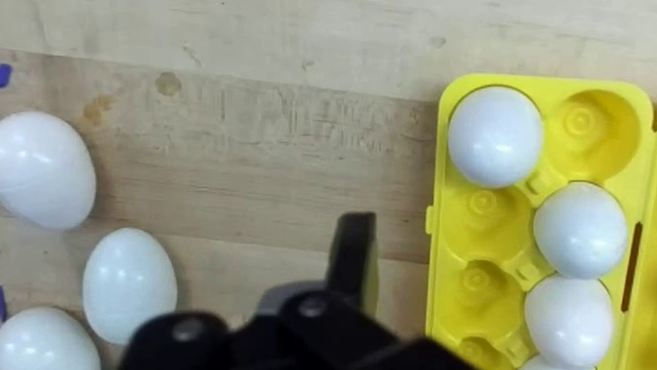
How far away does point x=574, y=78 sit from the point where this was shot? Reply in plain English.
The depth at point x=574, y=78 is 0.342 m.
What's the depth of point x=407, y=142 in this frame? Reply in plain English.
The camera is separated from point x=407, y=142 by 0.367 m.
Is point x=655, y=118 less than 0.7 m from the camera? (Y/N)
Y
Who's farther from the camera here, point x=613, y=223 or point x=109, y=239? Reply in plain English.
Ranking point x=613, y=223 and point x=109, y=239 by depth, the farther comes out as point x=109, y=239.
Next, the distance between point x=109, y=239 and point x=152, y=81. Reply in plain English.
The straight-line distance between point x=109, y=239 and point x=152, y=81 is 0.084 m.
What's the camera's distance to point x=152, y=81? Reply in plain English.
In camera coordinates, point x=152, y=81 has a depth of 0.373 m.
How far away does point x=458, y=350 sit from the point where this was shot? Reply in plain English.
Point x=458, y=350 sits 0.384 m from the camera.
